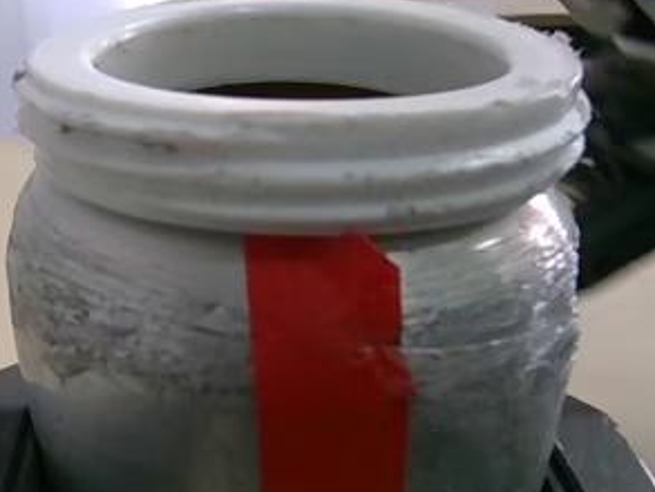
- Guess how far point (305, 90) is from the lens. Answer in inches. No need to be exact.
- 3 inches.
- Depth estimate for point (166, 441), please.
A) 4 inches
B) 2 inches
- B) 2 inches
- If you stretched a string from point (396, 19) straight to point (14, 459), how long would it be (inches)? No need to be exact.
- 2 inches.
